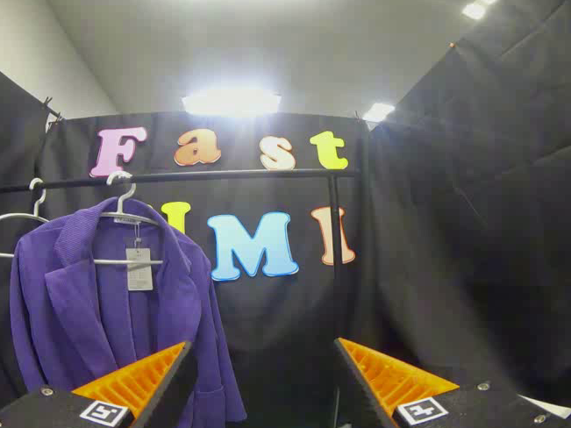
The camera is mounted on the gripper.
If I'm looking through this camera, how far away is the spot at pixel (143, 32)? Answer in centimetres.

161.4

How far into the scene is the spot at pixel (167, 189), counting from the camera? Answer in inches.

48.7

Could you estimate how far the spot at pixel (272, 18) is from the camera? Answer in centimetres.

171.7

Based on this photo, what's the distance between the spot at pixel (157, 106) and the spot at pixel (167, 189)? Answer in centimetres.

229.3

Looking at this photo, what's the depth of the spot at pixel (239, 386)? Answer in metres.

0.893

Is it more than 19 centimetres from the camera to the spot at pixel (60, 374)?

yep

